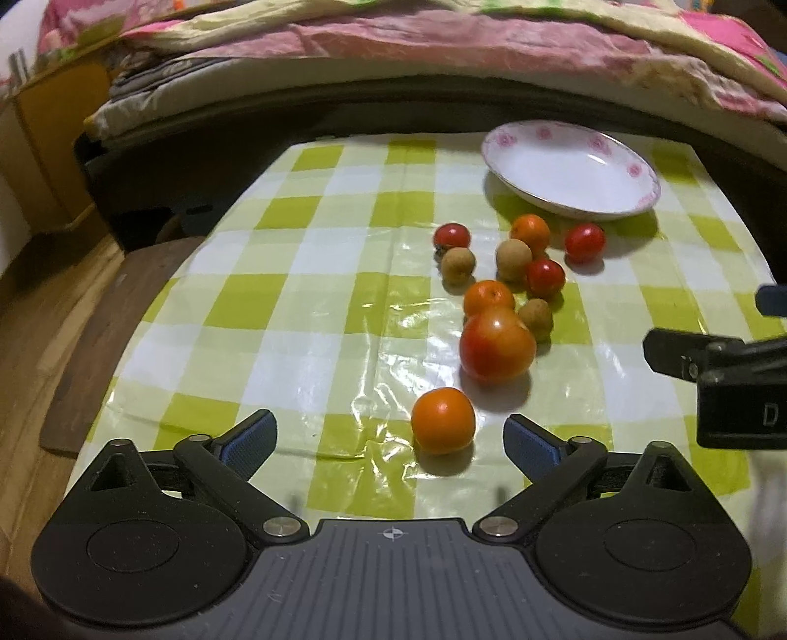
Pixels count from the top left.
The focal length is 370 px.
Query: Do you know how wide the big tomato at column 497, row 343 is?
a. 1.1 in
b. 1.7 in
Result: b
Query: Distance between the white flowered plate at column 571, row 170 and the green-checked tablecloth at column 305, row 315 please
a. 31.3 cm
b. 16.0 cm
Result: a
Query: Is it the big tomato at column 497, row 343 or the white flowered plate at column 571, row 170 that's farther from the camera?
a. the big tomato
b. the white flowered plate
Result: b
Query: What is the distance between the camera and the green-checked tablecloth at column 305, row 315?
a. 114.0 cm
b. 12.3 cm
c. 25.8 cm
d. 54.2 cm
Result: c
